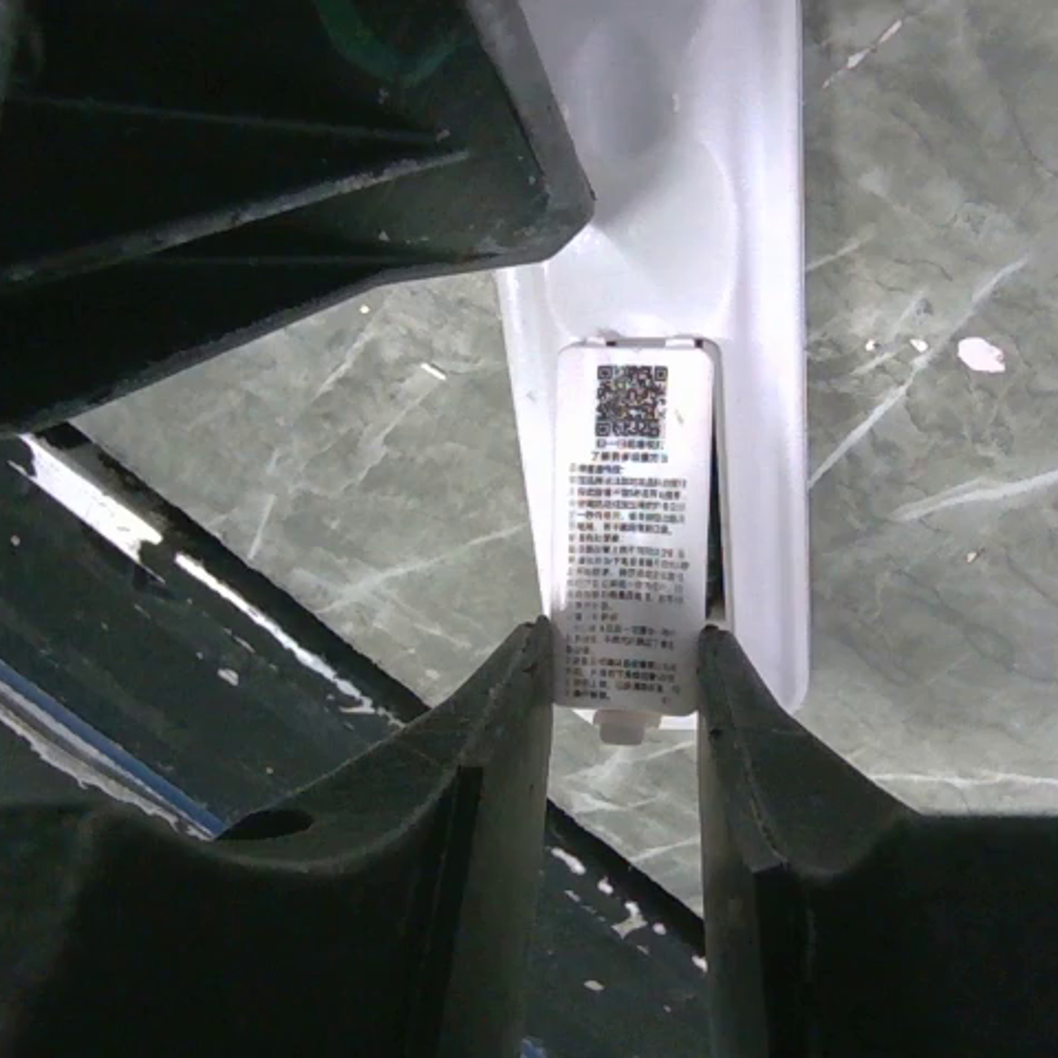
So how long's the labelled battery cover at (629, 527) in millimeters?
Approximately 63 millimetres
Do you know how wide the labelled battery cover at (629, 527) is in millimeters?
Approximately 23 millimetres
